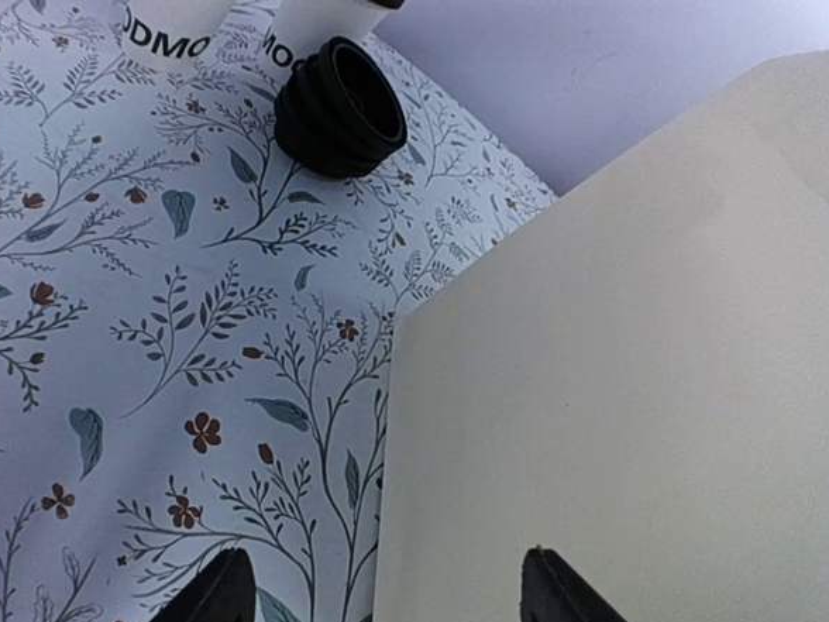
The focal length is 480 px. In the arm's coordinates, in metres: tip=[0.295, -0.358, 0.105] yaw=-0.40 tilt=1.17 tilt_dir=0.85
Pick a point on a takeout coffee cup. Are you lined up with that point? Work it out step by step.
Takeout coffee cup: at (303, 24)
Spot straight below the gripper: (232, 591)
Gap right in the picture: about -0.044 m (as if seen from straight overhead; perspective puts the point's pixel right of the landing spot)
Gap up in the picture: about 0.351 m
Picture right, in the arm's axes = (cos(yaw), sin(yaw)) = (cos(-0.40), sin(-0.40)) = (0.921, -0.389)
Picture up, in the arm's axes = (-sin(yaw), cos(yaw)) = (0.389, 0.921)
Move = gap right * picture right + gap up * picture up = -0.044 * (0.921, -0.389) + 0.351 * (0.389, 0.921) = (0.096, 0.340) m
Target = tip + move = (0.295, -0.358) + (0.096, 0.340) = (0.391, -0.018) m
Distance to move = sqrt(0.096^2 + 0.340^2) = 0.353 m
Lined up (within 0.02 m)? 0.353 >= 0.02, so no
